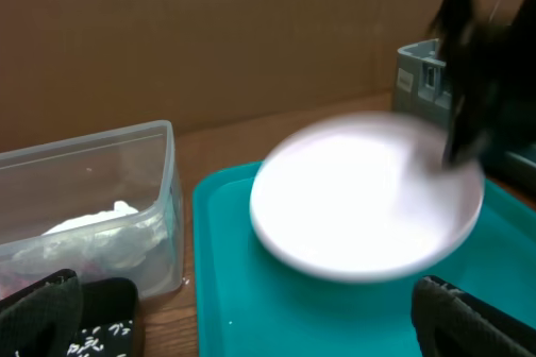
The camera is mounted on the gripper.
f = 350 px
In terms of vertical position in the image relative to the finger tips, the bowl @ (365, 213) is further up.
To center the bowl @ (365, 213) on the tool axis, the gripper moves 0.107 metres right and 0.106 metres down.
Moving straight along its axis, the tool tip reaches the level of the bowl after 0.196 metres.
